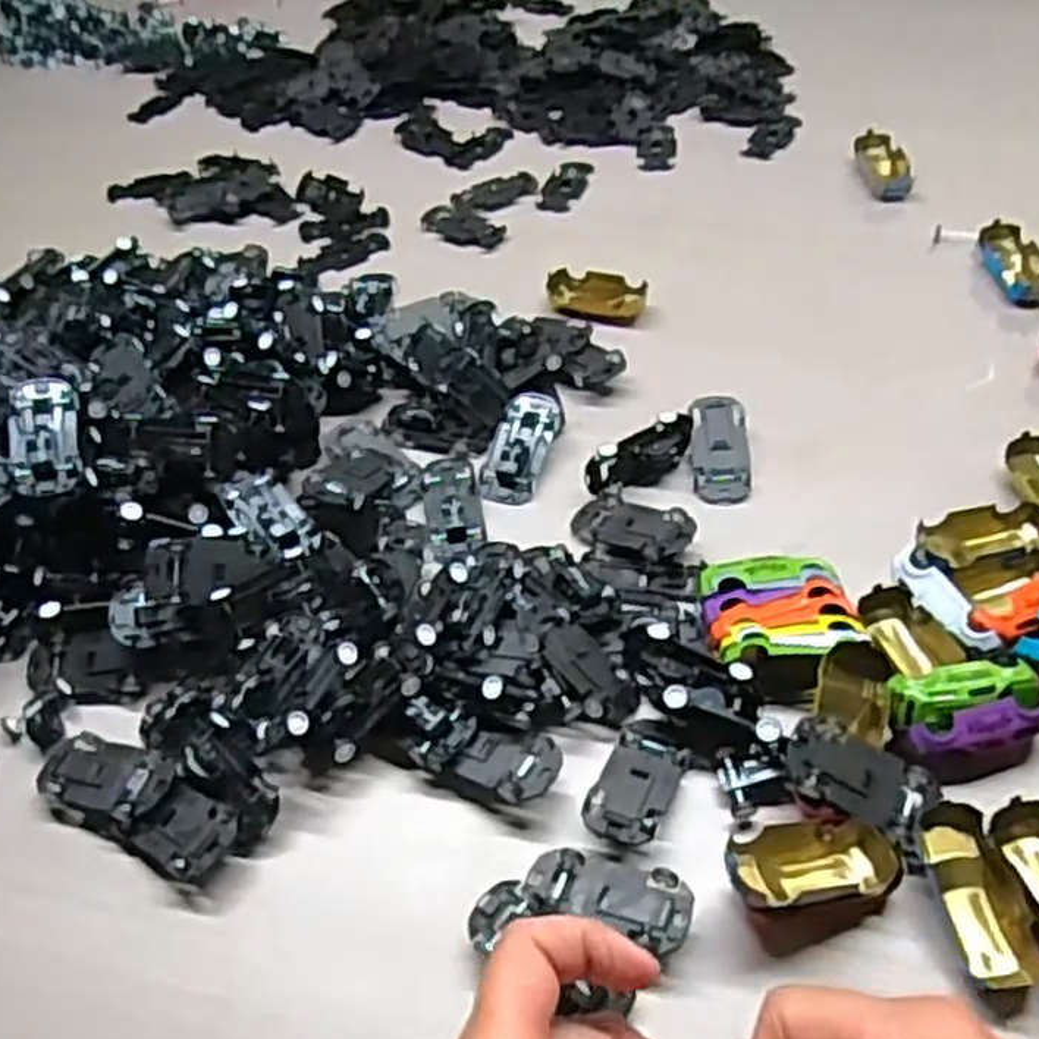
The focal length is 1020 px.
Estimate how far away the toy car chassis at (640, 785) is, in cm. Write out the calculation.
Opposite edges: (664, 732), (605, 841)
Real size: about 5.1 cm
Size in the image = sqrt((664 - 605)^2 + (841 - 732)^2) = 124 px
Depth = focal length * real size / size in the image = 1020 * 5.1 / 124 = 42.0 cm
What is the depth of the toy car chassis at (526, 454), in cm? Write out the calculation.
Opposite edges: (546, 393), (497, 503)
Real size: about 6.6 cm
Size in the image = sqrt((546 - 497)^2 + (503 - 393)^2) = 120 px
Depth = focal length * real size / size in the image = 1020 * 6.6 / 120 = 56.1 cm
